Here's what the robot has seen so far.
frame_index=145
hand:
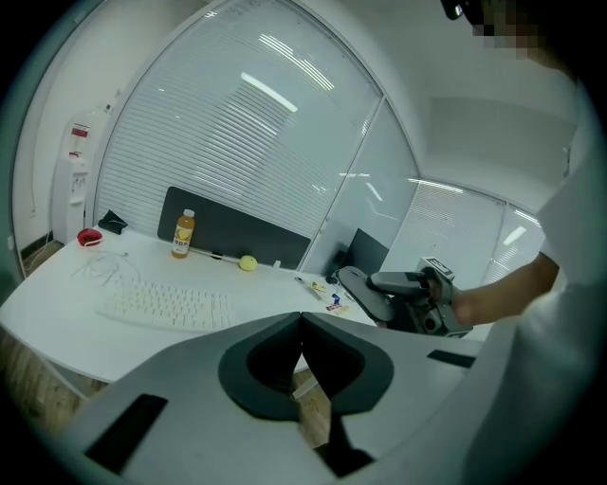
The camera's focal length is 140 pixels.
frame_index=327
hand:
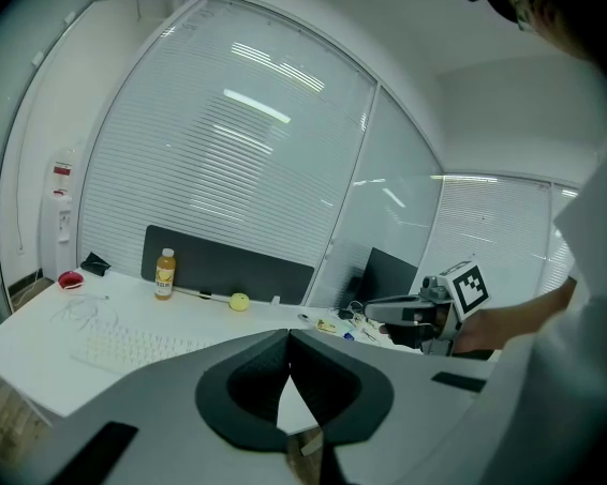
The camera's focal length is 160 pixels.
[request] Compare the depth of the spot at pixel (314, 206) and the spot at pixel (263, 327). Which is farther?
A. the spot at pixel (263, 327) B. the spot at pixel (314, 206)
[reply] B. the spot at pixel (314, 206)
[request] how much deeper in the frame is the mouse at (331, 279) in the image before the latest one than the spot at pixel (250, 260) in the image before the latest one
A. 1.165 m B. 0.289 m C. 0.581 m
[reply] B. 0.289 m
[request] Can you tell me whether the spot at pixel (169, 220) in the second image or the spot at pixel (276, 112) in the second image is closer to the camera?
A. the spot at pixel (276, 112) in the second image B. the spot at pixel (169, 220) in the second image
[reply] B. the spot at pixel (169, 220) in the second image
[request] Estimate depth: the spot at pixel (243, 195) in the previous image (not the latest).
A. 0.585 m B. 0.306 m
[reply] A. 0.585 m
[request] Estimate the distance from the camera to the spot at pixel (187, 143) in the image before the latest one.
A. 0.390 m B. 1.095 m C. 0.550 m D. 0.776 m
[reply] A. 0.390 m
